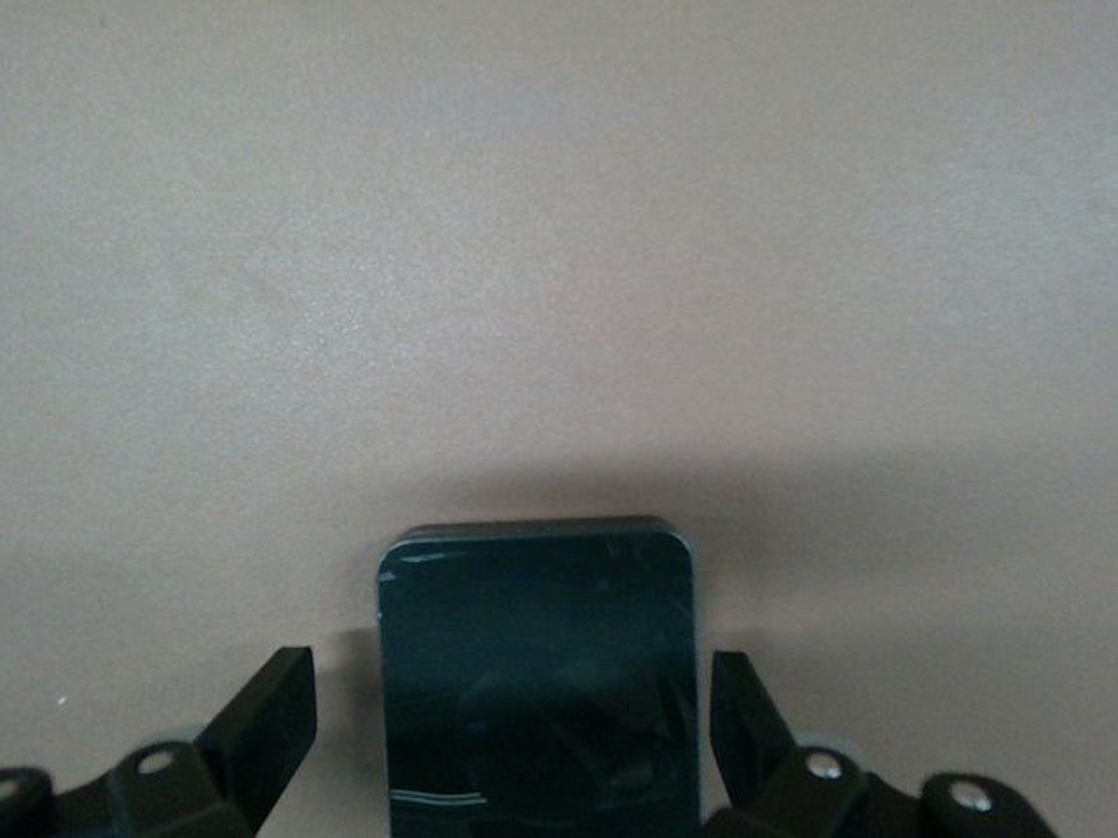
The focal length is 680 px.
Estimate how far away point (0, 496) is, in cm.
16.3
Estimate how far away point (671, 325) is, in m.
0.167
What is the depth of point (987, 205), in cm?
16.9
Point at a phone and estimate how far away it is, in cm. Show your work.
Position in the image: (542, 714)
Endpoints: (382, 687), (695, 676)
Size in the image = sqrt((695 - 382)^2 + (687 - 676)^2) = 313 px
Actual size ≈ 7.1 cm
Distance = focal length * actual size / size in the image = 680 * 7.1 / 313 = 15.4 cm
